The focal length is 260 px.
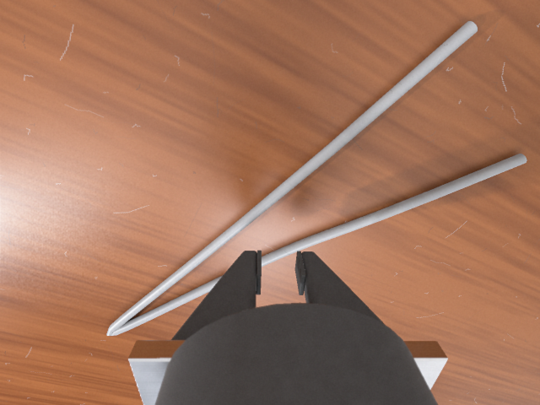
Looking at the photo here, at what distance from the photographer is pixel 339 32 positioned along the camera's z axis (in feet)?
0.33

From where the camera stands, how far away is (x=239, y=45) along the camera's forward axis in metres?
0.10

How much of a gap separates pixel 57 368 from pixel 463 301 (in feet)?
0.96

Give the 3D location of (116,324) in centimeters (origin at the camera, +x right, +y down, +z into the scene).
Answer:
(-9.6, 7.7, 16.4)

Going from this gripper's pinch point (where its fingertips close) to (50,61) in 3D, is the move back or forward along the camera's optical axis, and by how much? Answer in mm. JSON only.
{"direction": "back", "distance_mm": 22}

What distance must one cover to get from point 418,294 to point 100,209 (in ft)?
0.64

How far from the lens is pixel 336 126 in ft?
0.39

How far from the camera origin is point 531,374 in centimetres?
22.7

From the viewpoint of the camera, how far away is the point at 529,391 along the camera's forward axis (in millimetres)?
241

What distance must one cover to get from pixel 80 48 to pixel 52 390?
9.79 inches

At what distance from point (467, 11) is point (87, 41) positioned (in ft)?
0.48

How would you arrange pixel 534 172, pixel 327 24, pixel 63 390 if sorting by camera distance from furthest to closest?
1. pixel 63 390
2. pixel 534 172
3. pixel 327 24

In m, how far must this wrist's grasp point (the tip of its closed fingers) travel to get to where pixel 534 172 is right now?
0.14

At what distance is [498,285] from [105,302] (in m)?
0.25

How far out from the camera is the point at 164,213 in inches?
5.29

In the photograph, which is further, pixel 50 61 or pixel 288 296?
pixel 288 296

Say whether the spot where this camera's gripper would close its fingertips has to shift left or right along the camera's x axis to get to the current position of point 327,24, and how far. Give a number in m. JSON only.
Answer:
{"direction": "right", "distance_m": 0.018}

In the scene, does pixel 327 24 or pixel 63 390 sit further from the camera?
pixel 63 390

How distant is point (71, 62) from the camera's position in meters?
0.10

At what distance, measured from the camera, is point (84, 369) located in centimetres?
19.2

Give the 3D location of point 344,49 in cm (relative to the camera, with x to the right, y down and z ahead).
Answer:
(3.0, -6.1, 10.4)

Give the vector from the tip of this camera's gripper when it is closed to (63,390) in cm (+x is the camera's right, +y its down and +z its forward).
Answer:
(-16.5, 12.0, 8.0)

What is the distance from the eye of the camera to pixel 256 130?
0.12 metres

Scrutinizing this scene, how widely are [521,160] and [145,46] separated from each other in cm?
17.4

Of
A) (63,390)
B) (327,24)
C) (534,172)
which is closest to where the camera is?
(327,24)

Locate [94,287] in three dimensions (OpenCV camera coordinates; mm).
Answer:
(-105, 51, 155)
